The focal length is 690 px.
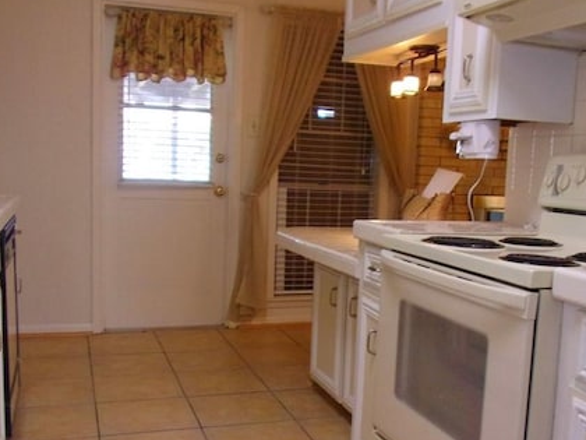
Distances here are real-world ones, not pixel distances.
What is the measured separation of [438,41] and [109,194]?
2448mm

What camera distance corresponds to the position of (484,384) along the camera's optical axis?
1555 millimetres

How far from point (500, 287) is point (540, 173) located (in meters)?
1.12

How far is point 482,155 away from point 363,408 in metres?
0.97

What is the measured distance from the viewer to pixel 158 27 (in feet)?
14.2

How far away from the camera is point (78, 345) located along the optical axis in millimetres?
4081

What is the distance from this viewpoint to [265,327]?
4625 mm

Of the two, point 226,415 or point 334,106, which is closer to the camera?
point 226,415

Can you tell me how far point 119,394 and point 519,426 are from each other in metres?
2.28

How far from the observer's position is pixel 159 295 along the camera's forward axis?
451 centimetres

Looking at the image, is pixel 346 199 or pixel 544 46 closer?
pixel 544 46

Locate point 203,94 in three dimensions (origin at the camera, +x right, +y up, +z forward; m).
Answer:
(-0.58, 0.81, 4.49)

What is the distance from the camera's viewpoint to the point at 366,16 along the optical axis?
302 cm

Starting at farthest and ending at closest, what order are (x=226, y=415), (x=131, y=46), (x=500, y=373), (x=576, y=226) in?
(x=131, y=46) > (x=226, y=415) > (x=576, y=226) > (x=500, y=373)

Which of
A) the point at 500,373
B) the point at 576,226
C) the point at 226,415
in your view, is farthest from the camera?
the point at 226,415

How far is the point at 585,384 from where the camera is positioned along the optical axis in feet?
4.45

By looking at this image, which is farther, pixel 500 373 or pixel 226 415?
pixel 226 415

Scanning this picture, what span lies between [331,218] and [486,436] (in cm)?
333

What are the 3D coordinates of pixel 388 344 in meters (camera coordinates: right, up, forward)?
(0.28, -0.36, 1.99)

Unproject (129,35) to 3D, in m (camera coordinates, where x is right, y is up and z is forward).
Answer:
(-0.99, 1.12, 4.27)

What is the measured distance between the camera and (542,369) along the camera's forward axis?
1.44 metres

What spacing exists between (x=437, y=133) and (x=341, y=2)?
1.10m

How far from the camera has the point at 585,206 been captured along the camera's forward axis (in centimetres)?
206
